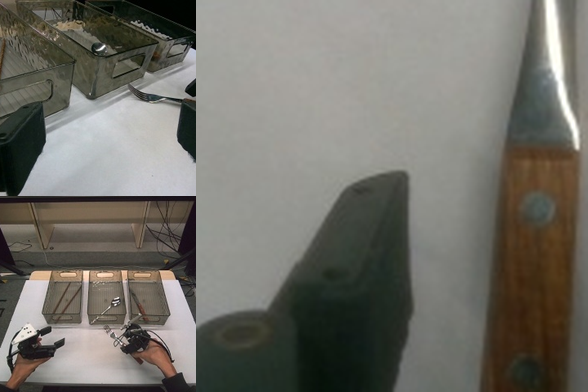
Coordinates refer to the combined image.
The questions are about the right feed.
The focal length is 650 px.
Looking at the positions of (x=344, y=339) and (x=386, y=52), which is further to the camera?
(x=386, y=52)

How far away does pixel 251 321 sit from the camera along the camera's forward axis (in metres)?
0.072

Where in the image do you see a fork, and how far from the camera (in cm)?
[538,211], 10.8 cm

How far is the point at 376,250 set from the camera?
79mm

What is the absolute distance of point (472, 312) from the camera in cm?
12.2

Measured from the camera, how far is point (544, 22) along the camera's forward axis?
0.377ft

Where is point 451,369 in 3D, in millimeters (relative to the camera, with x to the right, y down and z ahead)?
(11, 32, 122)

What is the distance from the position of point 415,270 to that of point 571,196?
34mm

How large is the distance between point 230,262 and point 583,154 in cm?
7.1

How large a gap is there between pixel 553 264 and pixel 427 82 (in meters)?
0.043

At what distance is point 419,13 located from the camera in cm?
12.7

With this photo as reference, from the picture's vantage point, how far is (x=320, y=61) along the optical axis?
131 mm

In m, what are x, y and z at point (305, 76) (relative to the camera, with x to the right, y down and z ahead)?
(-0.017, -0.024, 0.131)

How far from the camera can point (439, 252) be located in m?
0.124

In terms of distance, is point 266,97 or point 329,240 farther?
point 266,97

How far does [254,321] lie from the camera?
2.82 inches

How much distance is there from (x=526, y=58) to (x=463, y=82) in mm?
15

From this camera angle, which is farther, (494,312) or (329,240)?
(494,312)
